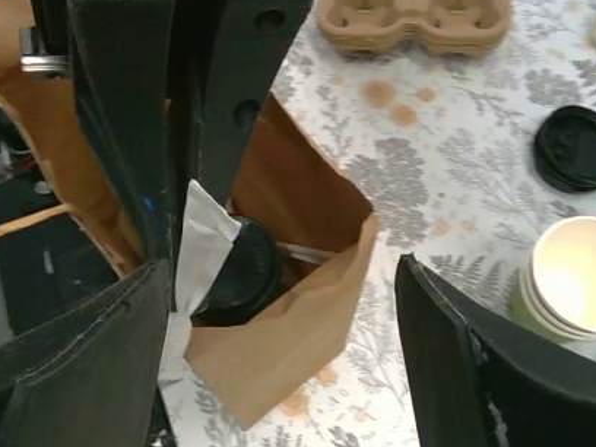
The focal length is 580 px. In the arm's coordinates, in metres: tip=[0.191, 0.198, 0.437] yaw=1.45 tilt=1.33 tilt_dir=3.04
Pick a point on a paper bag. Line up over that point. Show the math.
Paper bag: at (234, 368)
Spot straight below the gripper: (325, 424)
Gap right in the picture ≈ -0.047 m
Gap up in the picture ≈ 0.010 m
Picture right, in the arm's axes = (cos(yaw), sin(yaw)) = (cos(1.45), sin(1.45)) = (0.121, 0.993)
Picture up, in the arm's axes = (-sin(yaw), cos(yaw)) = (-0.993, 0.121)
Move = gap right × picture right + gap up × picture up = -0.047 × (0.121, 0.993) + 0.010 × (-0.993, 0.121) = (-0.016, -0.045) m
Goal = tip + move = (0.191, 0.198) + (-0.016, -0.045) = (0.175, 0.153) m
Distance to move = √((-0.016)² + (-0.045)²) = 0.048 m
Lined up before moving (within 0.02 m)? 0.048 ≥ 0.02, so no
